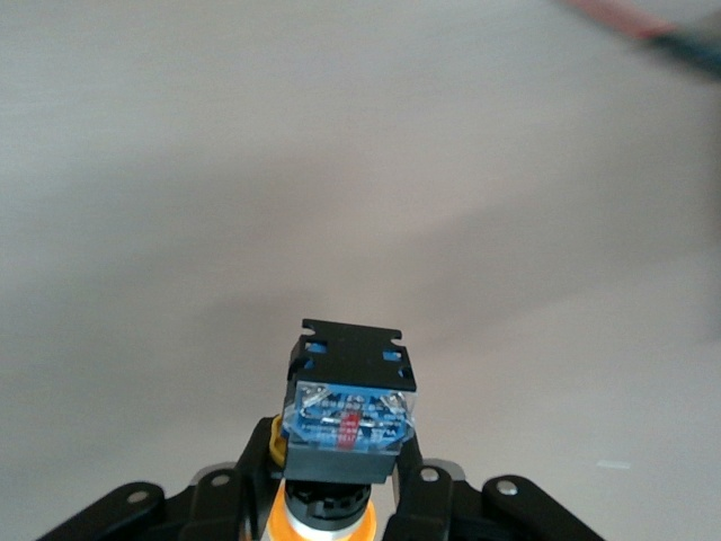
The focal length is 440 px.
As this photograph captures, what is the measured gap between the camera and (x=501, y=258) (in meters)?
0.231

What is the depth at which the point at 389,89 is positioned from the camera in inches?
7.52

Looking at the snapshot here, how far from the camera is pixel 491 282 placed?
0.236 meters

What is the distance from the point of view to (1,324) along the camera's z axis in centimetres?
21.9

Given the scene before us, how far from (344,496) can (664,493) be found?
31.3cm

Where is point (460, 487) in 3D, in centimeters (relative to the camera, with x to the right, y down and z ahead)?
(2.6, 5.8, 11.8)

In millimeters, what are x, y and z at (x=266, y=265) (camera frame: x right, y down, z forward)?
(-49, -5, 220)

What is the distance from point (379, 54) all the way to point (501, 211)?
9.5cm

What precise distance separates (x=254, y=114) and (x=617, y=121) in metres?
0.170

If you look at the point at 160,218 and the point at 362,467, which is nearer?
the point at 362,467

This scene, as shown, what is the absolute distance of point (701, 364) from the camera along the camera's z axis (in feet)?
0.904

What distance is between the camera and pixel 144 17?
17.1 centimetres

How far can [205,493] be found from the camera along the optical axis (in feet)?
0.361

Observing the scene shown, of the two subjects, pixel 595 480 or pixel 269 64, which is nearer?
pixel 269 64

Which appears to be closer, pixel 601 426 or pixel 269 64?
pixel 269 64

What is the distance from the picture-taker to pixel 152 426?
0.837 ft

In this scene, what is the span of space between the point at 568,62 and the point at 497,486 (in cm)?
18.0

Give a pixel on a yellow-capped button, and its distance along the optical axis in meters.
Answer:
[348, 389], 0.121 meters
